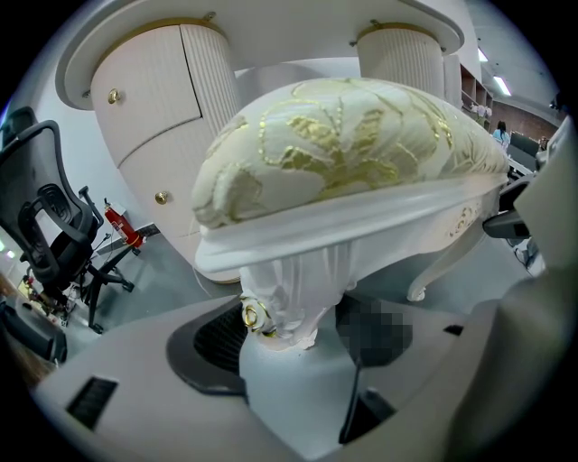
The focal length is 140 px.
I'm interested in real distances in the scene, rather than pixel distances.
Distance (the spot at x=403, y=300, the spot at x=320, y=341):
28.6 centimeters.
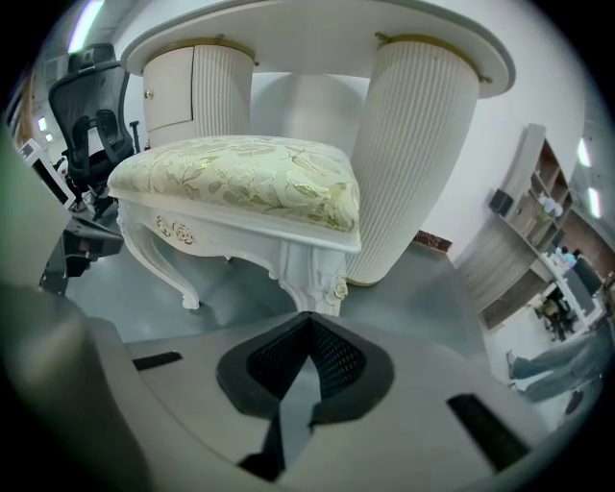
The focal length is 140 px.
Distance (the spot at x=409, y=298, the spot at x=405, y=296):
2.1 centimeters.
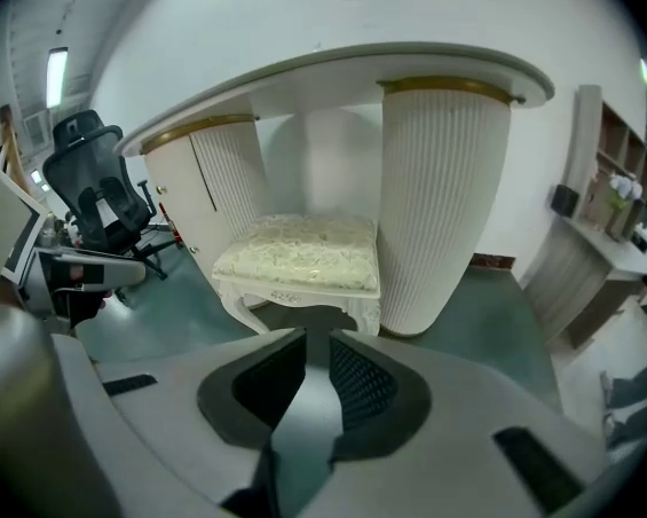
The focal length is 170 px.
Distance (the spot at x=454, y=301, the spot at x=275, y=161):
104.6 centimeters.
